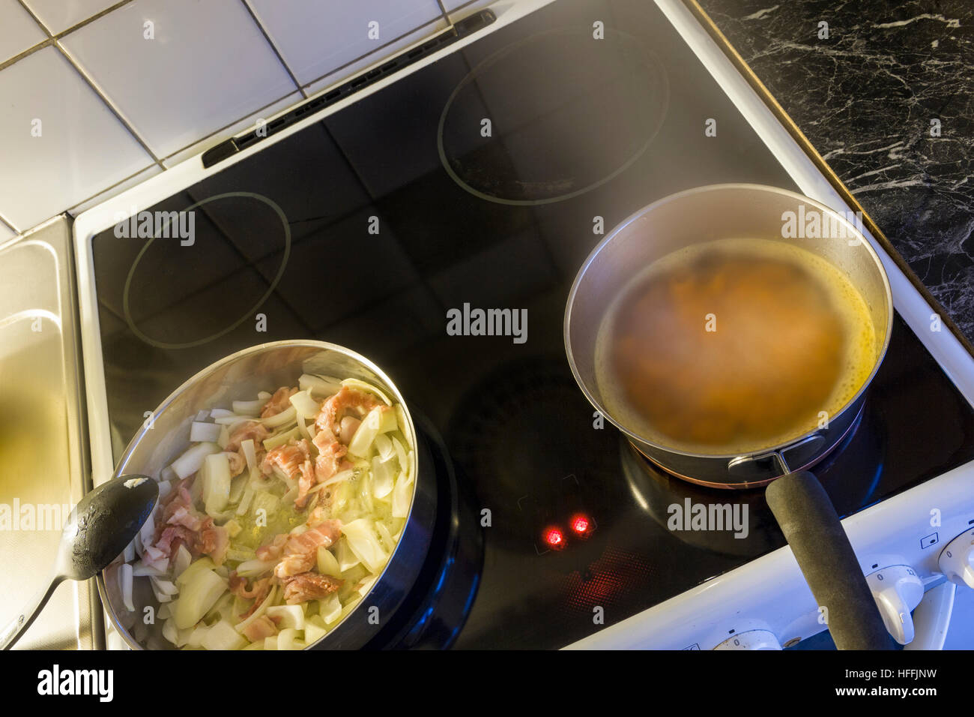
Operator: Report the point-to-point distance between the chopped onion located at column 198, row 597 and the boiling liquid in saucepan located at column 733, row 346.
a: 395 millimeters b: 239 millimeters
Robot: a
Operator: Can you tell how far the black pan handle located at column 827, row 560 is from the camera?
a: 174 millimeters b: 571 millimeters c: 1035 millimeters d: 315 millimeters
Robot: b
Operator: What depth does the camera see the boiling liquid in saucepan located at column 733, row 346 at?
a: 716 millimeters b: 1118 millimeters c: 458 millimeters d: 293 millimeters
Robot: a
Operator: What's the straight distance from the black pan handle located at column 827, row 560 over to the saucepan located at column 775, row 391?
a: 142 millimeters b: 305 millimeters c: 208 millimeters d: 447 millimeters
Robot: a
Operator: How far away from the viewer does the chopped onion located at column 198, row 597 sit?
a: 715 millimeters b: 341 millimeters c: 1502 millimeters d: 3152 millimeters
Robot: a
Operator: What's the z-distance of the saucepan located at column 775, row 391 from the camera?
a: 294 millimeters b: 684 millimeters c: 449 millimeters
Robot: b
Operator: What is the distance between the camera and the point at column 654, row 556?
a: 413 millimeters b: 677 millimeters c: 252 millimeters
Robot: b
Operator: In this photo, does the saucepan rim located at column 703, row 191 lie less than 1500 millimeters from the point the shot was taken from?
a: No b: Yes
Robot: b
